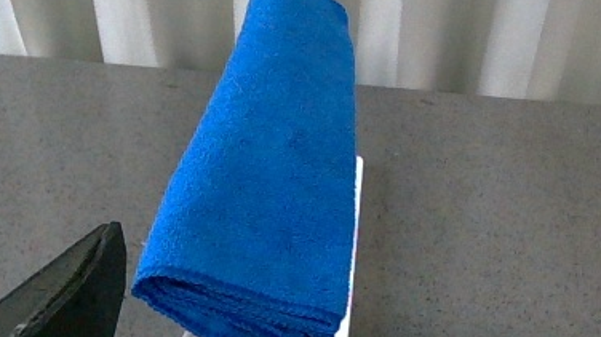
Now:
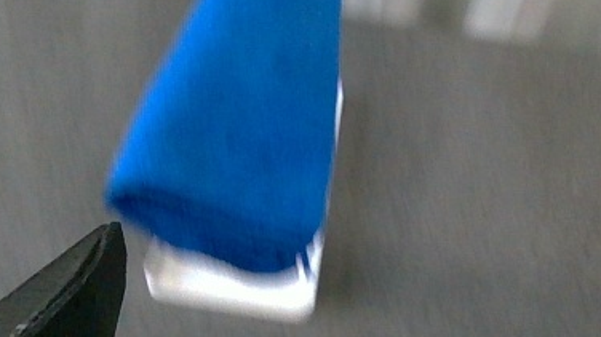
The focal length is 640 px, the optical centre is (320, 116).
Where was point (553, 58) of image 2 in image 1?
[571, 115]
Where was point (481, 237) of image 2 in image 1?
[511, 300]
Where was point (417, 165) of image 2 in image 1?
[441, 230]
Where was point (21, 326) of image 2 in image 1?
on the gripper
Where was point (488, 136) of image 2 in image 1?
[510, 197]
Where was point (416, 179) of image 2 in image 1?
[441, 244]
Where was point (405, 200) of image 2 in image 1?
[431, 266]
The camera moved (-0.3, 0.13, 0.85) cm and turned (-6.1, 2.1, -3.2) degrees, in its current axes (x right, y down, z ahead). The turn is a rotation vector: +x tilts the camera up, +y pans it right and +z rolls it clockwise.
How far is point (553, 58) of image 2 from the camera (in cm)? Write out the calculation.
In image 1: (571, 115)
Lens distortion: small
With the camera's turn undone = (571, 115) rotated by (6.1, -2.1, 3.2) degrees = (547, 60)
Disparity in x = 547 - 553 = -6 px, too small to triangulate
Estimated depth ≈ 63.5 cm
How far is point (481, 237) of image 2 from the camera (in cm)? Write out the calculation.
In image 1: (511, 300)
Lens distortion: small
With the camera's turn undone = (511, 300) rotated by (6.1, -2.1, 3.2) degrees = (473, 236)
Disparity in x = 473 - 481 = -8 px, too small to triangulate
Estimated depth ≈ 44.5 cm
